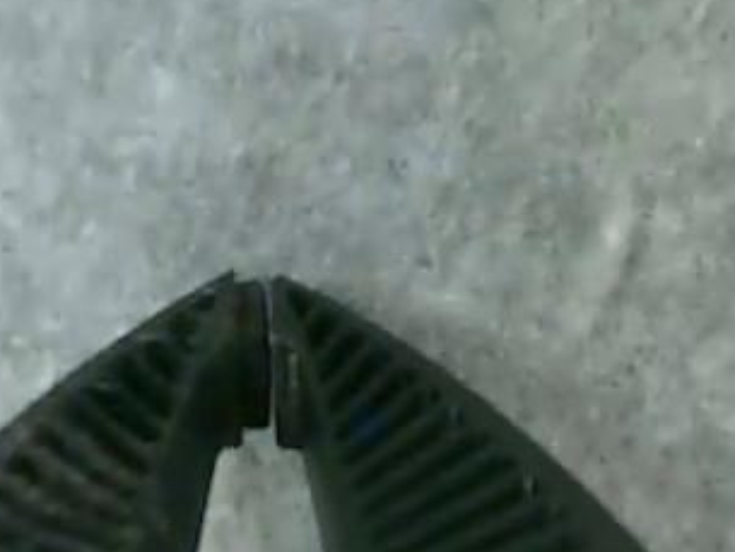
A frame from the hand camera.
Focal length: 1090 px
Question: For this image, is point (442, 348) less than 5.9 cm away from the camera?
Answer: No

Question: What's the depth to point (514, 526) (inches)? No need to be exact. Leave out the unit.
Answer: 4

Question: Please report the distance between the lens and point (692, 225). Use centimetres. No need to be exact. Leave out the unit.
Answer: 13

